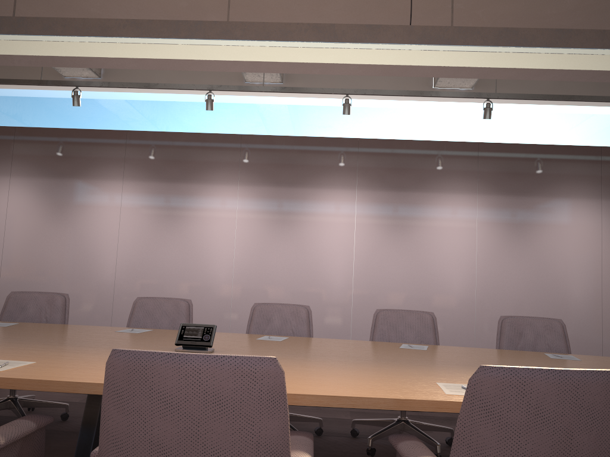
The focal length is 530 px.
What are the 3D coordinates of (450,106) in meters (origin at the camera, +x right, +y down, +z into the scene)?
(2.01, -1.68, 7.27)

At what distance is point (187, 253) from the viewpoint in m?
6.92

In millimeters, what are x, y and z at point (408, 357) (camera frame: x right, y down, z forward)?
(572, 717, 2923)

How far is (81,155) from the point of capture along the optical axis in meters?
7.12

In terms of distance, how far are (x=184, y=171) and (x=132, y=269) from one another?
4.77 ft

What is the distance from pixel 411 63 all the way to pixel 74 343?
95.3 inches

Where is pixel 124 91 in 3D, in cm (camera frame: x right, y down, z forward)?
(-255, -194, 748)

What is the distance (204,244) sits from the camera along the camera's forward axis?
692 centimetres

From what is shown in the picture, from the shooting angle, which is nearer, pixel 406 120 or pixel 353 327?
pixel 353 327

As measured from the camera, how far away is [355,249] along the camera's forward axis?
6.82 m

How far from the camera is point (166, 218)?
6978 millimetres

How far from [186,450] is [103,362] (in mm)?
1098

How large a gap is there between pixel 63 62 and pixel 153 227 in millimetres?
2531

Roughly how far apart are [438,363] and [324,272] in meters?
4.08

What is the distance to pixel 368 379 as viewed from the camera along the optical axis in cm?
222

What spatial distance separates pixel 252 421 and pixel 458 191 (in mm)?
5919

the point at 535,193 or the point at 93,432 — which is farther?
the point at 535,193

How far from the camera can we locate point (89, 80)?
23.7 feet

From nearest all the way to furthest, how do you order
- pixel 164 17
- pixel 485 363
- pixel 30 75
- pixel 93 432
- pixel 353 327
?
1. pixel 93 432
2. pixel 485 363
3. pixel 164 17
4. pixel 353 327
5. pixel 30 75

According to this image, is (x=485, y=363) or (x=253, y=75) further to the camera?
(x=253, y=75)

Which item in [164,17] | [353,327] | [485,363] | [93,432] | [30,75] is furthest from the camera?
[30,75]

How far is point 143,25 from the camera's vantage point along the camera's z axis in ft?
9.51

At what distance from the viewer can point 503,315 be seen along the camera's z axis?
6.65m
